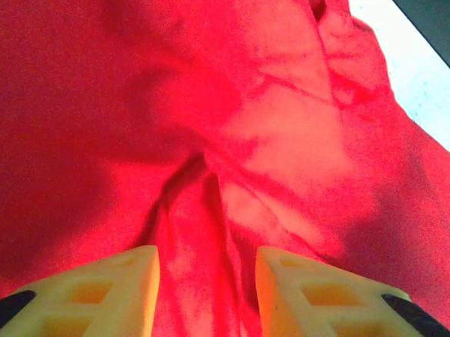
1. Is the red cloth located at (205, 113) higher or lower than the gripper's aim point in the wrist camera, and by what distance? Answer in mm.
30 mm up
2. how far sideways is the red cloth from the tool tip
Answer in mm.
1 mm to the left
